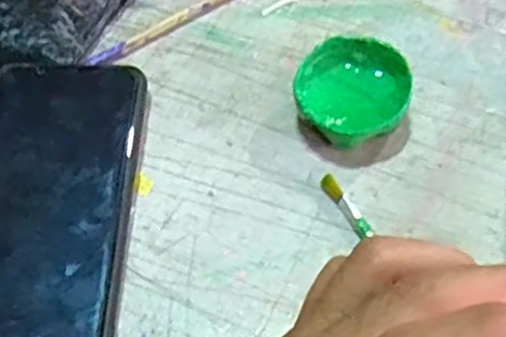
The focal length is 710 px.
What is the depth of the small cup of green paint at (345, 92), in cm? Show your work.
Endpoints: (292, 92), (412, 92)
Physical size ≈ 5.8 cm
Size in pixels = 412 - 292 = 120 px
Distance from the camera = focal length * physical size / size in pixels = 710 * 5.8 / 120 = 34.3 cm
